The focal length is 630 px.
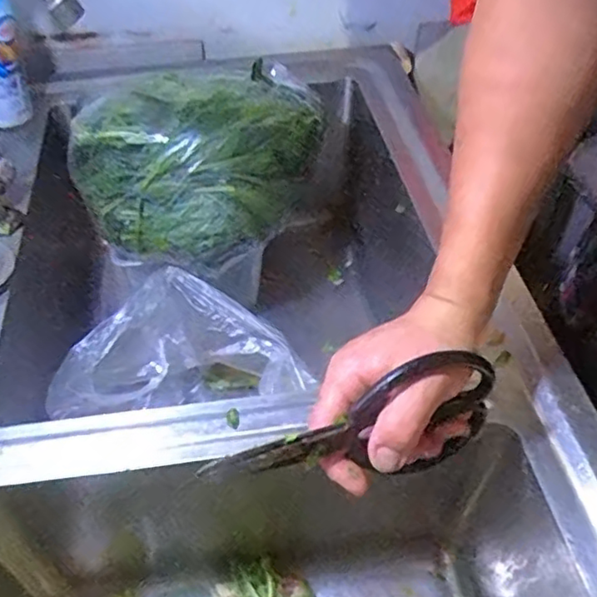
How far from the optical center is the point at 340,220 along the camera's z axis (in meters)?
0.94

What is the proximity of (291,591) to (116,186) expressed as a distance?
47.7 cm

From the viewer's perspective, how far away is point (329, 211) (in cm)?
92.8

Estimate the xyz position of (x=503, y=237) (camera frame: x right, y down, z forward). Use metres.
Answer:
(0.143, -0.042, 0.444)

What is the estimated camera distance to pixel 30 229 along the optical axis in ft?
2.22

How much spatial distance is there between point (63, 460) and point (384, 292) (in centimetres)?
63.5

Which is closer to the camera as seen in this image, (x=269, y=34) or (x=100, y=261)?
(x=100, y=261)

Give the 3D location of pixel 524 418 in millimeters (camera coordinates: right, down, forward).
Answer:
(179, 95, 501)

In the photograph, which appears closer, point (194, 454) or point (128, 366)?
point (194, 454)

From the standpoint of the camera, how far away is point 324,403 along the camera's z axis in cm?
43.9

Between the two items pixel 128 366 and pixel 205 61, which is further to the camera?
pixel 205 61

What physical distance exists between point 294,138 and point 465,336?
402 mm

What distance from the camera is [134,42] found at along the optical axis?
35.12 inches

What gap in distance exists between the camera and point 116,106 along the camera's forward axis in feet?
2.39

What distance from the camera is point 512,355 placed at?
0.53 m

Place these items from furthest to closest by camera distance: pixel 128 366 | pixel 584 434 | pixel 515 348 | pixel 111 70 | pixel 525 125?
pixel 111 70 → pixel 128 366 → pixel 515 348 → pixel 584 434 → pixel 525 125

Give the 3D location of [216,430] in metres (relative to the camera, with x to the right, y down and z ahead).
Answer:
(-0.064, 0.103, 0.482)

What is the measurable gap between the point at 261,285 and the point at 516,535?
49.0 cm

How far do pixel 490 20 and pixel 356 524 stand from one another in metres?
0.49

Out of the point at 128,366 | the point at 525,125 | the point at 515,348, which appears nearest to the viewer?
the point at 525,125

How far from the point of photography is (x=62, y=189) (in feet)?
2.60

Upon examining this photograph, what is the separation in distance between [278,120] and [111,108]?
195mm

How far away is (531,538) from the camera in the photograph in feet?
1.61
